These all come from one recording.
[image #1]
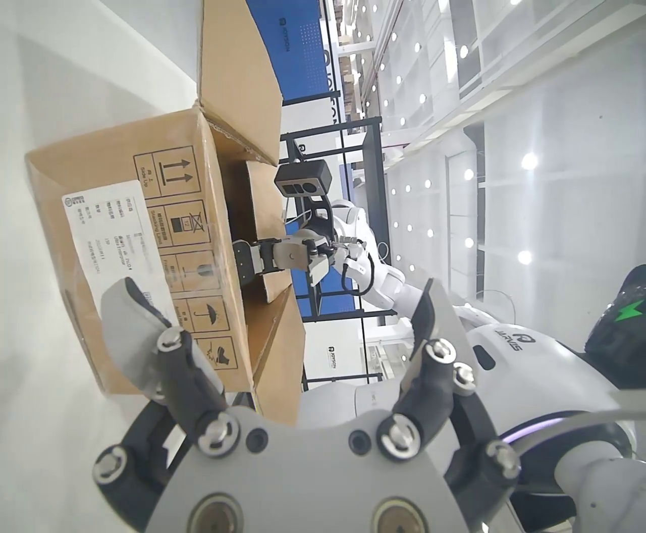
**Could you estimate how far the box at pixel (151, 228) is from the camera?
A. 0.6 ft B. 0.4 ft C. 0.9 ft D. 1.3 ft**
A.

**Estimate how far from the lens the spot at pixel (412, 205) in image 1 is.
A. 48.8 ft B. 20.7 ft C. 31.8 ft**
B.

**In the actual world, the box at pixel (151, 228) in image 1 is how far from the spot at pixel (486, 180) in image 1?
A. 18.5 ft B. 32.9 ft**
A.

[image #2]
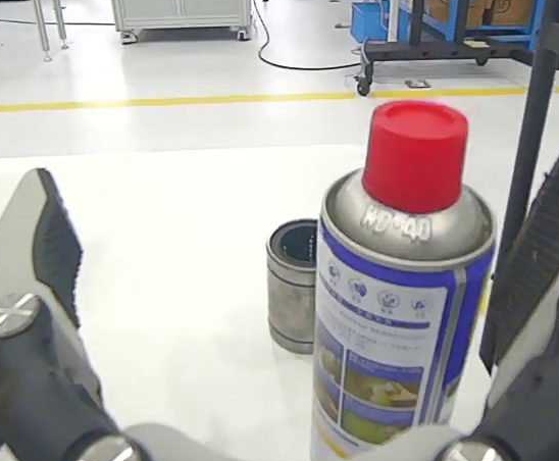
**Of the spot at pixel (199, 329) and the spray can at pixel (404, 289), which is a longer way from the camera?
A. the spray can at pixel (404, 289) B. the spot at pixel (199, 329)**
B.

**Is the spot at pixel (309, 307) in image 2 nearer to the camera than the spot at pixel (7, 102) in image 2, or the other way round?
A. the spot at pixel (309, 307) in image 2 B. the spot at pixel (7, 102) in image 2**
A.

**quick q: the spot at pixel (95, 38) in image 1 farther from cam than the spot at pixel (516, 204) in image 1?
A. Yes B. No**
B.

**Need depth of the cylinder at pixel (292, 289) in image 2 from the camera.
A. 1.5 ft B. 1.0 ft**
B.

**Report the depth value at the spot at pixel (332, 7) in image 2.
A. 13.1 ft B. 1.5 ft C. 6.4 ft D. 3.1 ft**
A.

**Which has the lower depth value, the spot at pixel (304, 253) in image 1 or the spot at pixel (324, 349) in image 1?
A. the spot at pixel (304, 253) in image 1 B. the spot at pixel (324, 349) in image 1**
A.

